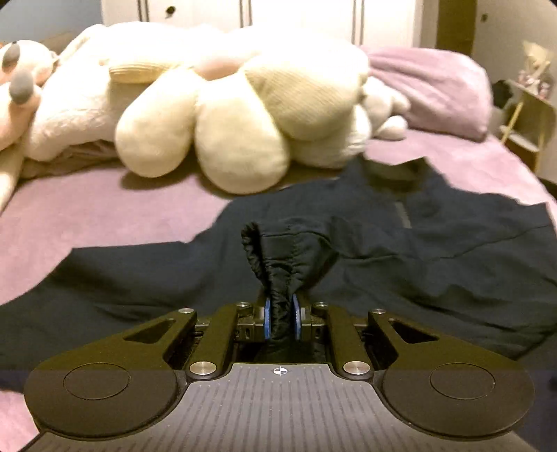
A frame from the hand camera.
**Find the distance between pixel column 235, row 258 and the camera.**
0.272 metres.

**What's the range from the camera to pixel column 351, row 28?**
1.346 metres.

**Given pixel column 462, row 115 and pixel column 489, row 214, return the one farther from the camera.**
Pixel column 462, row 115.

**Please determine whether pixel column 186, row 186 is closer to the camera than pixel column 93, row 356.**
No.

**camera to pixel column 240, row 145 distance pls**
0.367 metres.

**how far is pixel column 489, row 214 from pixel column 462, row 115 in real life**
0.391 metres.

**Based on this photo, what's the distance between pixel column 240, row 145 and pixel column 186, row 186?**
0.131 metres.

